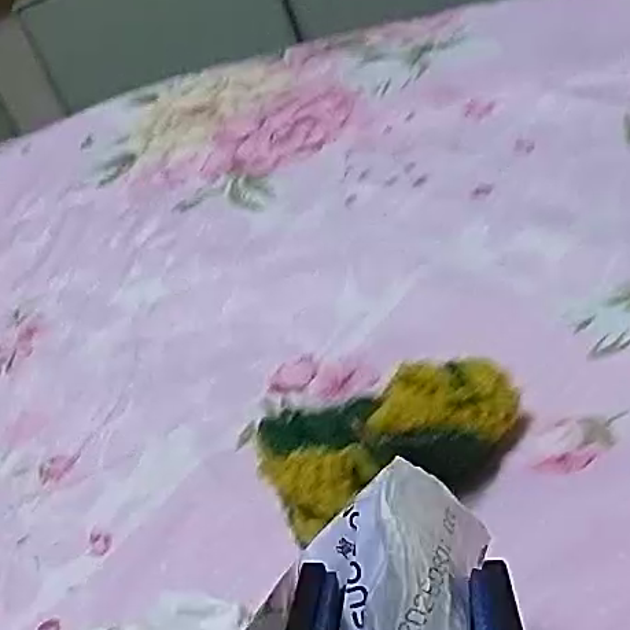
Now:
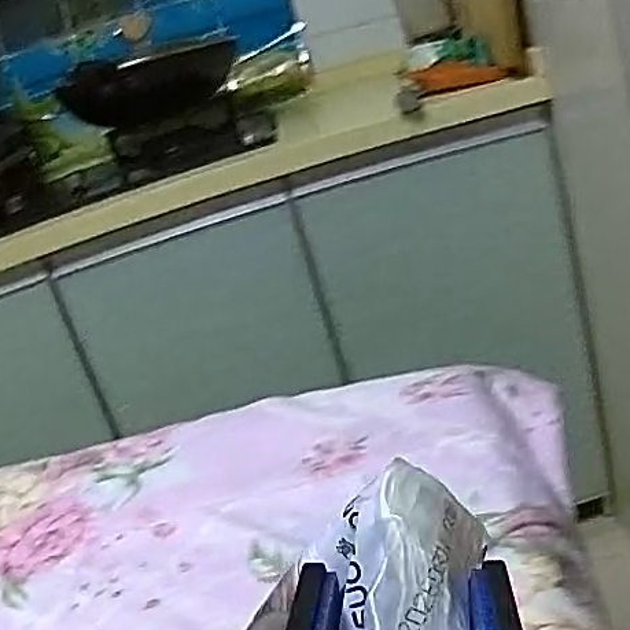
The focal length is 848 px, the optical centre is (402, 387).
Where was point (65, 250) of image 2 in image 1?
out of view
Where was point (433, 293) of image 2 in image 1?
out of view
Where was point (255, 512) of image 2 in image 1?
[616, 87]
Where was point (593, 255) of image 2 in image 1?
out of view
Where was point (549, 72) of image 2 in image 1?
out of view
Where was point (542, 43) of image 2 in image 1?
out of view
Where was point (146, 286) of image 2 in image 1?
out of view
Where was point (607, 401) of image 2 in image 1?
out of view
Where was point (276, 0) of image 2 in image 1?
out of view
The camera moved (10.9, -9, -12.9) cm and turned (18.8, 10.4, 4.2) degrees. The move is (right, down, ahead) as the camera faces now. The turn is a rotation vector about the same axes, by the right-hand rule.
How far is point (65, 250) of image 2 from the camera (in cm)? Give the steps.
Match in image 1: out of view, so can't triangulate
Estimated depth ≈ 113.3 cm
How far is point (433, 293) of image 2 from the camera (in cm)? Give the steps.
Match in image 1: out of view, so can't triangulate
Estimated depth ≈ 124.2 cm
